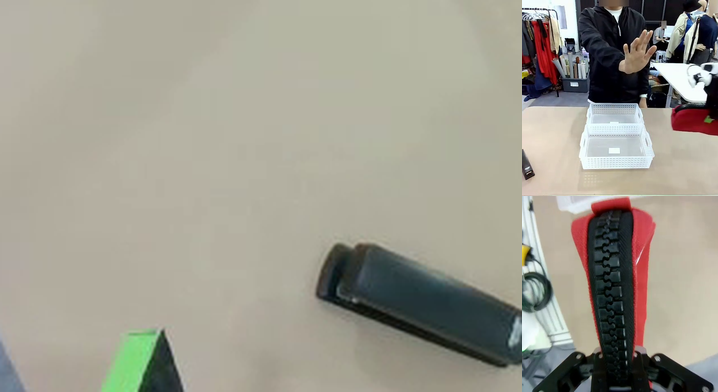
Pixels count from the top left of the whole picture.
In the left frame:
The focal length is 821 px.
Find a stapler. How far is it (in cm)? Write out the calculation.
Position in the image: (423, 306)
Edges: (415, 336), (439, 273)
Size in the image = √((439 - 415)² + (336 - 273)²) = 67 px
True size ≈ 3.6 cm
Distance from the camera = focal length × true size / size in the image = 821 × 3.6 / 67 = 44.1 cm
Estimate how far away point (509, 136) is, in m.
0.498
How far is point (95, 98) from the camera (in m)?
0.456
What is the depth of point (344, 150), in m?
0.476
